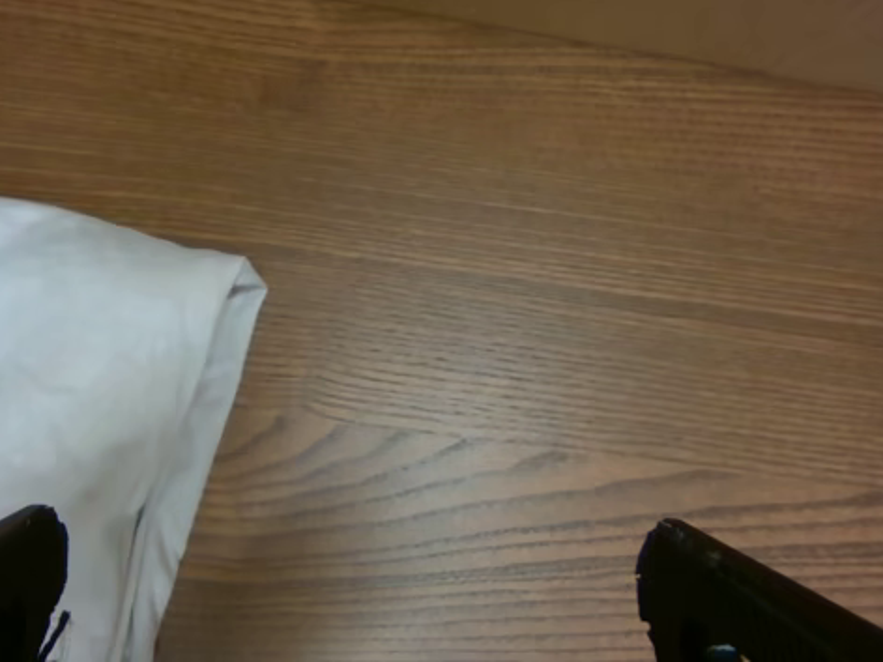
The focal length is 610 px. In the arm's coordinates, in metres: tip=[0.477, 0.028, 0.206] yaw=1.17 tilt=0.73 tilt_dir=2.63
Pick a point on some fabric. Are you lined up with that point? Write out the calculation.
Fabric: pixel (4, 341)
Where the gripper would land, going straight down: (310, 508)
Gap right in the image ≈ -0.134 m
Gap up in the image ≈ 0.068 m
Image right, in the arm's axes = (cos(yaw), sin(yaw)) = (cos(1.17), sin(1.17)) = (0.390, 0.921)
Image up, in the arm's axes = (-sin(yaw), cos(yaw)) = (-0.921, 0.390)
Move = gap right × image right + gap up × image up = -0.134 × (0.390, 0.921) + 0.068 × (-0.921, 0.390) = (-0.115, -0.097) m
Goal = tip + move = (0.477, 0.028) + (-0.115, -0.097) = (0.362, -0.069) m
Length of the move = √((-0.115)² + (-0.097)²) = 0.150 m
Lined up (within 0.02 m)? 0.150 ≥ 0.02, so no
